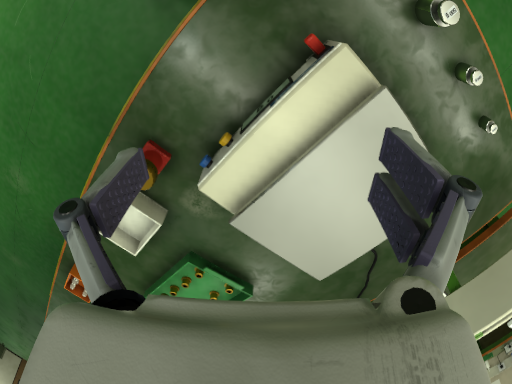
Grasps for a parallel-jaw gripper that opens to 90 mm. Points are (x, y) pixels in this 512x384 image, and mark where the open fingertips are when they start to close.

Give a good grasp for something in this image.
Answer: [[479, 134], [489, 111]]

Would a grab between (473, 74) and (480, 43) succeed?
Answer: No

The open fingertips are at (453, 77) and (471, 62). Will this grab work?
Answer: Yes

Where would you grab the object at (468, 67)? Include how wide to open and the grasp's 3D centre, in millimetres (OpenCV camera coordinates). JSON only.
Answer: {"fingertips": [[460, 88], [468, 57]], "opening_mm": 52, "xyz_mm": [310, -177, 278]}

